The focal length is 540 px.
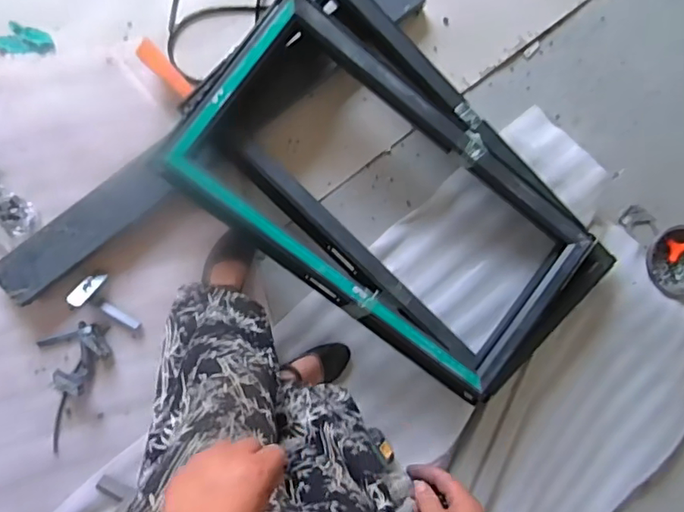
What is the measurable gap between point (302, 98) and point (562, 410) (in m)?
1.066

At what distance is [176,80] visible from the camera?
1.193 m

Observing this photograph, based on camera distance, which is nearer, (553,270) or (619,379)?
(553,270)

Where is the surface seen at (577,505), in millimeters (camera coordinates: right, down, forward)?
(644, 679, 1443)

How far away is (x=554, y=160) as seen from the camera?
1312mm

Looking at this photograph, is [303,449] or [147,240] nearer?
[303,449]

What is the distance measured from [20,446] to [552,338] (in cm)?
130.0

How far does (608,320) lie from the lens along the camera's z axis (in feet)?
4.617

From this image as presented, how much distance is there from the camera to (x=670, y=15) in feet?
4.636

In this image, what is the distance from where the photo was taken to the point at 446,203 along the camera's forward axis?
52.48 inches

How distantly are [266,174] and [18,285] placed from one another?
1.876ft

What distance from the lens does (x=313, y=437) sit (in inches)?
37.83

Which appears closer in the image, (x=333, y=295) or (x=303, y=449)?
(x=303, y=449)

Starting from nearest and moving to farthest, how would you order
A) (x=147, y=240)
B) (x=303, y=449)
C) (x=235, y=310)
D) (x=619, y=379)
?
(x=303, y=449) → (x=235, y=310) → (x=147, y=240) → (x=619, y=379)

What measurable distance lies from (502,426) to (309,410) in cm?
59.9

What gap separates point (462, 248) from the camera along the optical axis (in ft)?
4.404

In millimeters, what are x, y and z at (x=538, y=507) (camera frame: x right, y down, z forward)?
(535, 683, 1445)

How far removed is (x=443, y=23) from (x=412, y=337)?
788mm

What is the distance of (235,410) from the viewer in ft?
2.280

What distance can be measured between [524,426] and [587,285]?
1.381 ft

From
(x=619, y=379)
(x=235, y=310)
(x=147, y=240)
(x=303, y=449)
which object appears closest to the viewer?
(x=303, y=449)

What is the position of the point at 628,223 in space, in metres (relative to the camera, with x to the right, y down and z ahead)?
(0.778, -0.088, 1.416)

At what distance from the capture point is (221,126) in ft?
3.676
